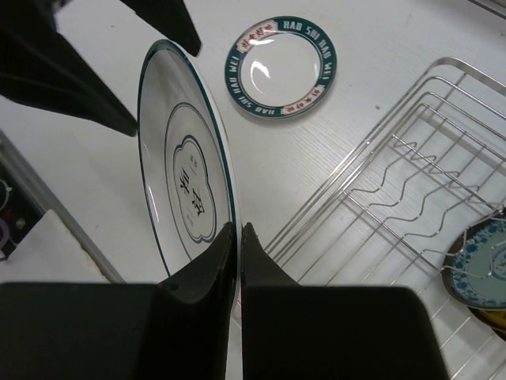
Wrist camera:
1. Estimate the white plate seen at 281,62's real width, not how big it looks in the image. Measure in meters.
Around 0.18 m
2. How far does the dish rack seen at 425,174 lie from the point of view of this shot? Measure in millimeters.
Around 443 mm
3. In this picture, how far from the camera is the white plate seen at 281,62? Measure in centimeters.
Around 52 cm
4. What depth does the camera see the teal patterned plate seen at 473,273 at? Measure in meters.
Around 0.37 m
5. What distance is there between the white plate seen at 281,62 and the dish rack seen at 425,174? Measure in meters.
Around 0.29 m
